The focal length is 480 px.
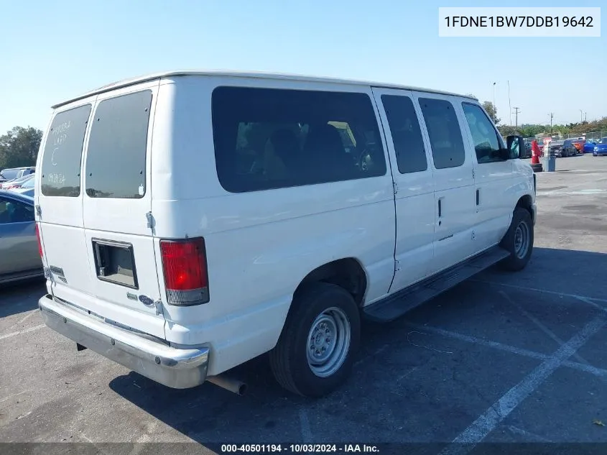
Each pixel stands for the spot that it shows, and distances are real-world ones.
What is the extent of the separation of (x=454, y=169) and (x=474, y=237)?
3.11 ft

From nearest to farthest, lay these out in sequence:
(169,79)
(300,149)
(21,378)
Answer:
1. (169,79)
2. (300,149)
3. (21,378)

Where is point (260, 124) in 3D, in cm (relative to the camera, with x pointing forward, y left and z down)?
(324, 29, -69)

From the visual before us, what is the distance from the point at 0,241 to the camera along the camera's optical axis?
22.3 ft

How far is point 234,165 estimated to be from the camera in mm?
3000

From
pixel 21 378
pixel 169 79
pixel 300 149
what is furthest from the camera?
pixel 21 378

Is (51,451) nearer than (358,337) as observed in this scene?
Yes

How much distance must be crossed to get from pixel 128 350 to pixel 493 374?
281 centimetres

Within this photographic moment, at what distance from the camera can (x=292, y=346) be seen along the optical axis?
3.37 meters

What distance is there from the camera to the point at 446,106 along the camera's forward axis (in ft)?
17.1

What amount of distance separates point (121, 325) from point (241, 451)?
1162 mm

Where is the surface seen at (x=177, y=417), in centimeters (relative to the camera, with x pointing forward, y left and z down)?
(356, 92, 140)

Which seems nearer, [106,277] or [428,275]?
[106,277]

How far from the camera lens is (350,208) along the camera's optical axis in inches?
146

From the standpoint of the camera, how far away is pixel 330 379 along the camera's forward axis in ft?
12.2

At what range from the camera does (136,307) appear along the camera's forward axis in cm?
313

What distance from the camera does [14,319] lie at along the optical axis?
600 cm

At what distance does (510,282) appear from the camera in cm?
634

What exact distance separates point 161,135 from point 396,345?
2.96 meters

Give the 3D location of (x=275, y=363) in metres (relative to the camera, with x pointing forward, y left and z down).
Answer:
(3.45, 0.20, 0.97)

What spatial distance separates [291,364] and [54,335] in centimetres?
336

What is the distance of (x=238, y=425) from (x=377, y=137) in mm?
2516

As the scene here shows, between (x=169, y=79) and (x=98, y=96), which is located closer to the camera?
(x=169, y=79)
